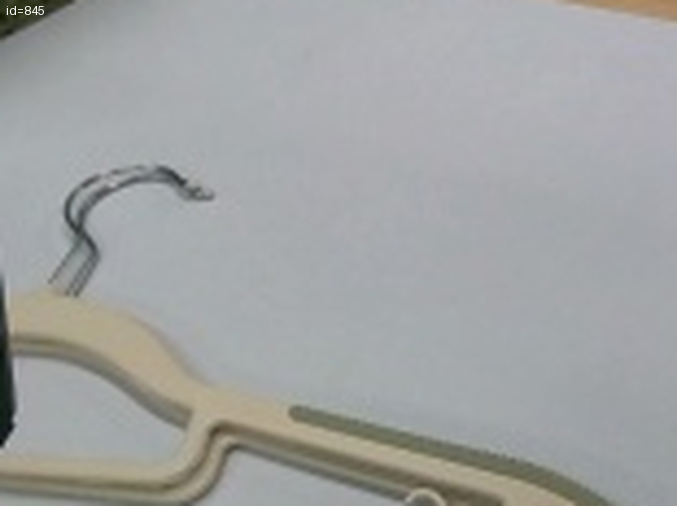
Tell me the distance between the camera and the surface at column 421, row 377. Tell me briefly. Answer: Close to 28.8 centimeters.
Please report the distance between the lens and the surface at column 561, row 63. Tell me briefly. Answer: I'd say 41.6 centimeters.
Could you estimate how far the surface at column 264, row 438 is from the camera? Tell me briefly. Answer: Somewhere near 27.8 centimeters.
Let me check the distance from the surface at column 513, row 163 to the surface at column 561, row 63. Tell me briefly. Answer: That's roughly 7.9 centimeters.
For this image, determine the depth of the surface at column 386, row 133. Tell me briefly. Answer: Somewhere near 39.3 centimeters.
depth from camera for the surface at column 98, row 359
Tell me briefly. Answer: 31.2 centimeters, roughly.
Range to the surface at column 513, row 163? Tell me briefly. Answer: Looks like 36.4 centimeters.
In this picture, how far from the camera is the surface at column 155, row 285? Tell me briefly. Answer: 33.9 centimeters, roughly.
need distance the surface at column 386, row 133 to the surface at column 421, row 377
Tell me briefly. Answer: Approximately 13.7 centimeters.
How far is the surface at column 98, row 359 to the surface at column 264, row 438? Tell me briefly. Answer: It comes to 6.9 centimeters.
